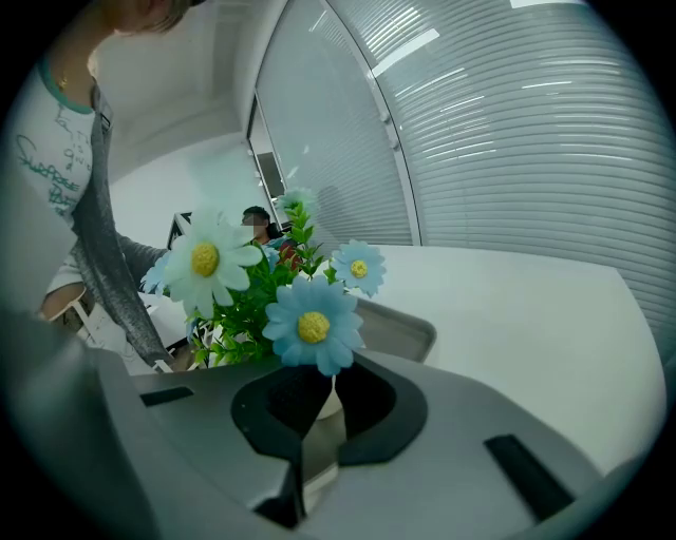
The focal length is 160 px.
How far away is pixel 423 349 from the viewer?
151 millimetres

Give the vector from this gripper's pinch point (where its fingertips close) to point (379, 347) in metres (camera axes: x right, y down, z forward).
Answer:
(0.058, 0.044, 0.074)

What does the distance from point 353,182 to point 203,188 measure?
2.09 metres

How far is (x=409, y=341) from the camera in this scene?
17.1 cm

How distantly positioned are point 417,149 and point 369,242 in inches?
18.63

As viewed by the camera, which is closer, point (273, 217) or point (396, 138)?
point (396, 138)

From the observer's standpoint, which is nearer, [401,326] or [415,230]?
[401,326]

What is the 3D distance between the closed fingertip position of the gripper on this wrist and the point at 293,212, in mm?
108

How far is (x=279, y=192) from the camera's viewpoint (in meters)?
2.04

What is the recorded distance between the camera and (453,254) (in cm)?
34.2

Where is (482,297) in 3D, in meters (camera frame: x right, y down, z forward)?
(0.222, 0.047, 0.195)

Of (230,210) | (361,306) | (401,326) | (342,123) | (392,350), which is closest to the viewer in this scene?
(392,350)

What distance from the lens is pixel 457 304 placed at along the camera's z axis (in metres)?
0.21

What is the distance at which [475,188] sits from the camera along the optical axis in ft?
1.10

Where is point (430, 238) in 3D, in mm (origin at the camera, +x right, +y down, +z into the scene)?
(334, -104, 529)

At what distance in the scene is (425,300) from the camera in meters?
0.24

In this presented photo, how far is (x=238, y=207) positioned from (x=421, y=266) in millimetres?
2273

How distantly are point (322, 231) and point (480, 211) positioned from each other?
3.071ft

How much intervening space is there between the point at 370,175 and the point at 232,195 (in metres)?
2.00

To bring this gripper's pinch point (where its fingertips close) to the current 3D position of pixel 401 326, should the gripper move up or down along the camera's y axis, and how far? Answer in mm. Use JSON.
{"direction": "down", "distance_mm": 24}

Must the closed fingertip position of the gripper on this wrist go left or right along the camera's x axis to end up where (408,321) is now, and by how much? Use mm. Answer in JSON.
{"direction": "right", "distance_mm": 96}

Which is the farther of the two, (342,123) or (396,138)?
(342,123)

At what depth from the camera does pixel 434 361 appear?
14.6cm

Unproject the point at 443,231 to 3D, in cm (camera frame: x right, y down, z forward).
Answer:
(35.4, -12.2, 47.8)

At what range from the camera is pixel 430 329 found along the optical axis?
16.2 cm

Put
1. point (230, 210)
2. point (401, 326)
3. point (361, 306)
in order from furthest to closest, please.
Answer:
1. point (230, 210)
2. point (361, 306)
3. point (401, 326)

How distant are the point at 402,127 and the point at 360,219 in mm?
444
